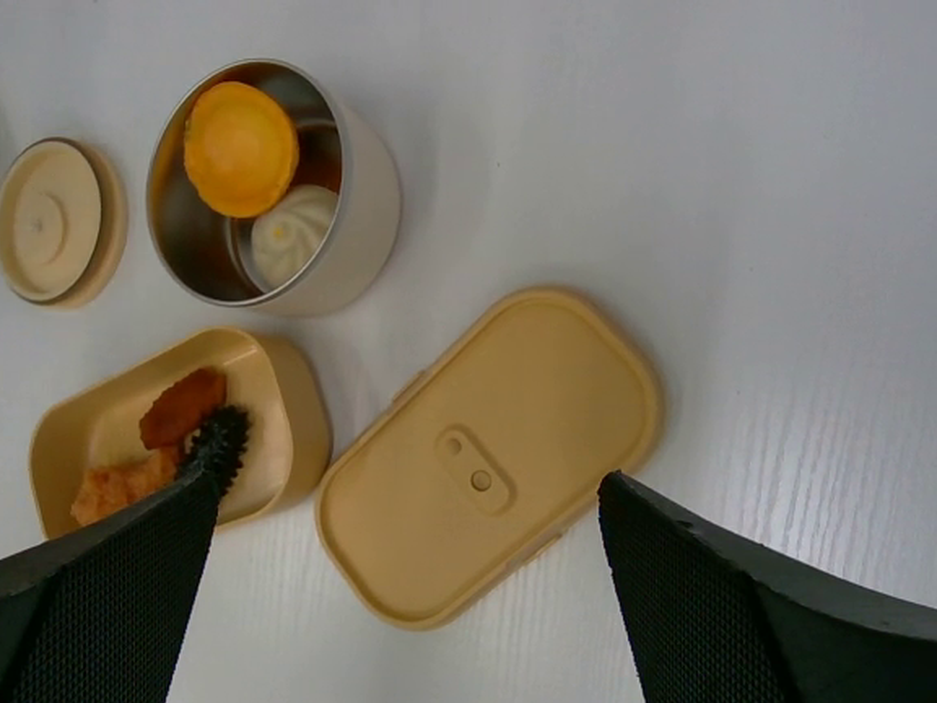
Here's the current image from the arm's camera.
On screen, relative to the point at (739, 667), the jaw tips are higher.
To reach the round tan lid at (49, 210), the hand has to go left.
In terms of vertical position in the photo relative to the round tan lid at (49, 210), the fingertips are further down.
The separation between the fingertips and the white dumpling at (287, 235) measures 0.197m.
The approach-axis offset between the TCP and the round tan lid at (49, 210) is 0.285m.
